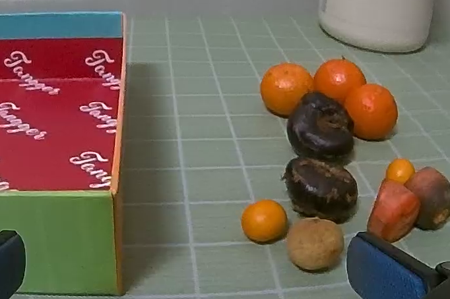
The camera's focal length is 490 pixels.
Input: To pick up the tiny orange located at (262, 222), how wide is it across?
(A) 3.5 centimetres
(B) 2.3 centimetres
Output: (B) 2.3 centimetres
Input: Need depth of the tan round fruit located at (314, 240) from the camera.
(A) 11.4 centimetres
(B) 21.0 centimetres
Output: (B) 21.0 centimetres
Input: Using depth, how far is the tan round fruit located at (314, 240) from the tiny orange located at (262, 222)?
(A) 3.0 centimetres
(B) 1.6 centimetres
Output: (A) 3.0 centimetres
